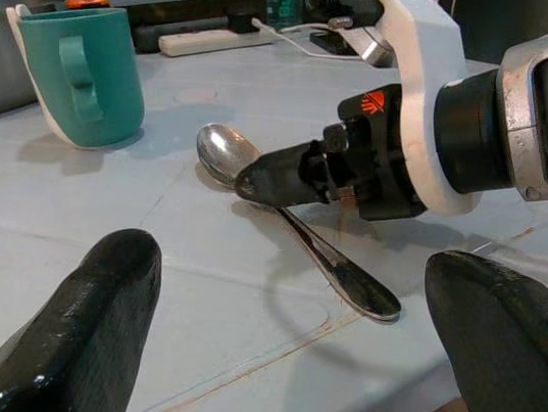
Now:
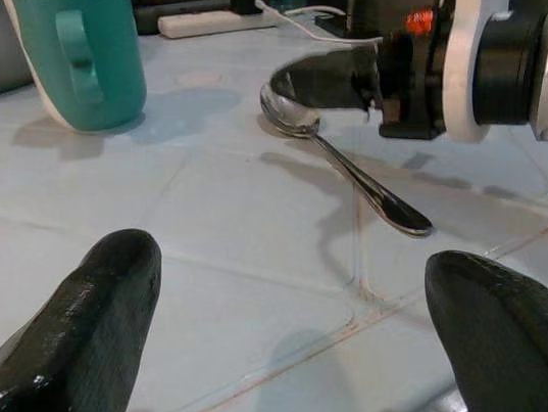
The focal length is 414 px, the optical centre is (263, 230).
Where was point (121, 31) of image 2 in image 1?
[120, 55]
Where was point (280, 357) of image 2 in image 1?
[259, 354]
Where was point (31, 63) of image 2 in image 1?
[35, 84]
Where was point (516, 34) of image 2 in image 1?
moved
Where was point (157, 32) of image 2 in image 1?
[158, 50]
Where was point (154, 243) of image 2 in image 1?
on the gripper
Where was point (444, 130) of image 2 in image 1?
moved
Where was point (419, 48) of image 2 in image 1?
moved
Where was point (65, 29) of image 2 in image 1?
[67, 53]
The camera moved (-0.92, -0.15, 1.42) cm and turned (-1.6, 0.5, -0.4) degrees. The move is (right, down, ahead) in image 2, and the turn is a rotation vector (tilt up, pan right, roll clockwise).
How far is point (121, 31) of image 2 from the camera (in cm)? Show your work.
Same point in image 1: (120, 55)
Lens distortion: small
Without the rotation = (120, 55) rotated by (1.6, -0.5, 0.4) degrees = (115, 40)
Parallax in y = 40 - 31 = 9 px, too small to triangulate
Depth by eye ≈ 28.1 cm
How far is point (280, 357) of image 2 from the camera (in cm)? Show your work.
Same point in image 1: (259, 354)
Lens distortion: small
Without the rotation = (259, 354) rotated by (1.6, -0.5, 0.4) degrees = (255, 341)
Parallax in x = 255 - 280 = -25 px
Pixels from centre = 255 - 263 = -8 px
Depth = (focal length · move right - pixels from centre · move ahead) / parallax = (414 · (-0.92) - (-8) · 1.42) / (-25) = (-380.88 - (-11.36)) / (-25) = -369.52 / (-25) = 14.8 cm
